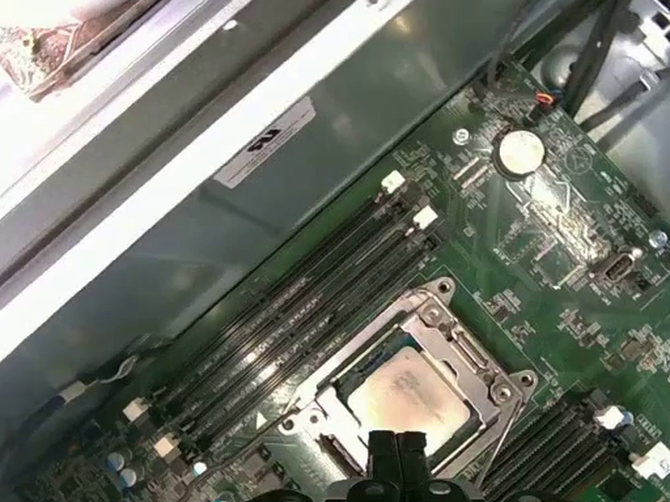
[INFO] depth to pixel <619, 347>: 9 in.
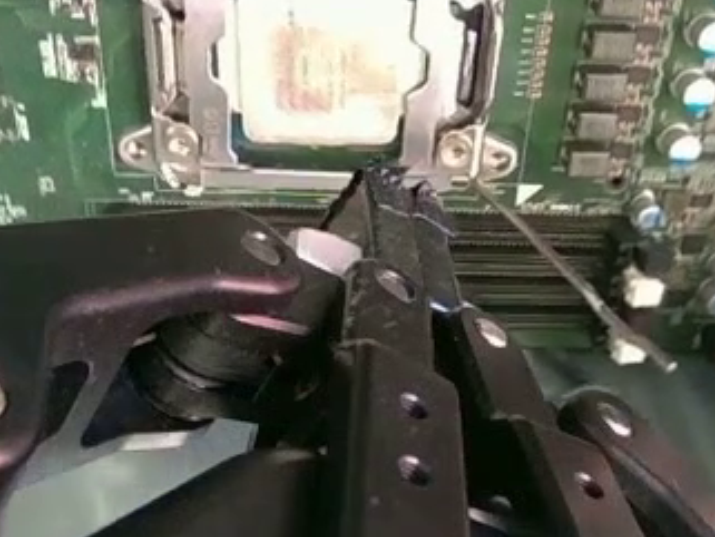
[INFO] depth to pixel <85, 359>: 4 in.
